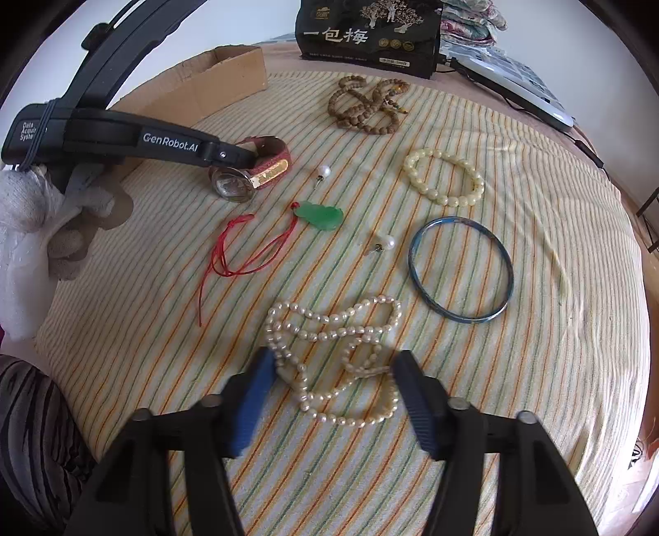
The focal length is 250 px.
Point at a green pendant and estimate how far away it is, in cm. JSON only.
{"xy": [321, 216], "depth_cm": 14.7}
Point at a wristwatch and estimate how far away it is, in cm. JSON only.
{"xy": [234, 185], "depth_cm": 15.2}
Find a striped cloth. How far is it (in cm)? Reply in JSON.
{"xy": [309, 490], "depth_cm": 8.9}
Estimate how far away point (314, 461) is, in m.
0.096
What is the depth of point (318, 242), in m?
0.142
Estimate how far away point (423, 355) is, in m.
0.115
